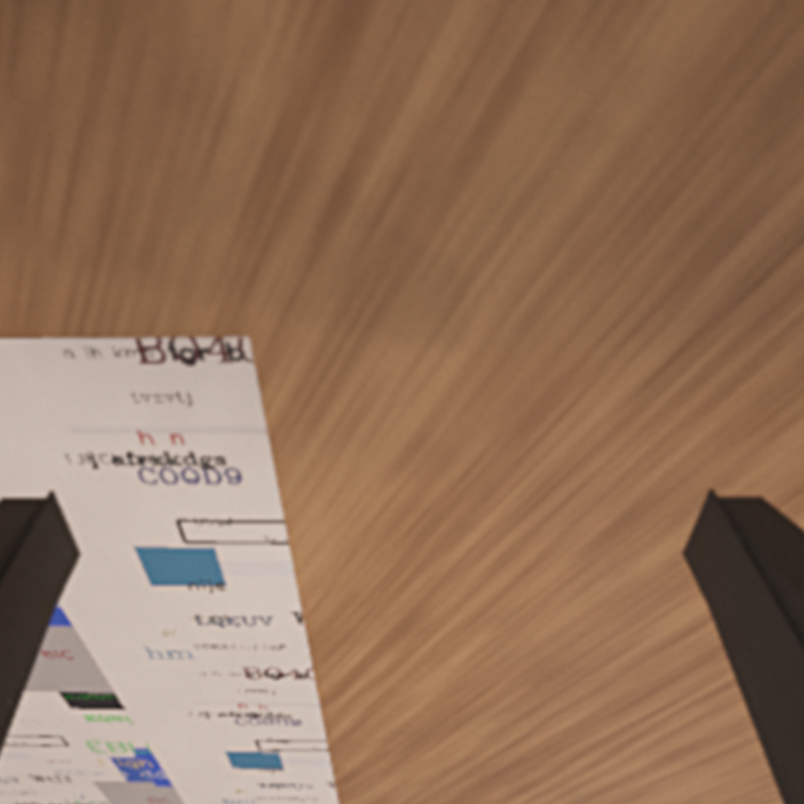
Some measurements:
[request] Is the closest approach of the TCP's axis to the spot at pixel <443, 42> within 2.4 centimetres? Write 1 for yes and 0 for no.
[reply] 0
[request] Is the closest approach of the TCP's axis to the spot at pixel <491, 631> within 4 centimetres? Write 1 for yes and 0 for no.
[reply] 0
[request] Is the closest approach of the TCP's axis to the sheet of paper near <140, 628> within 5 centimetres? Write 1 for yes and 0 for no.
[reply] 0
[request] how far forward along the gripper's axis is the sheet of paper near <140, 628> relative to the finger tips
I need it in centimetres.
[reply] About 4.0 centimetres
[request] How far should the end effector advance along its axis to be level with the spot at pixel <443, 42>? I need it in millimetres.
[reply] About 30 millimetres
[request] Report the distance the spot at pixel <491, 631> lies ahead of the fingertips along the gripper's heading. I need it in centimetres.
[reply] About 3.8 centimetres
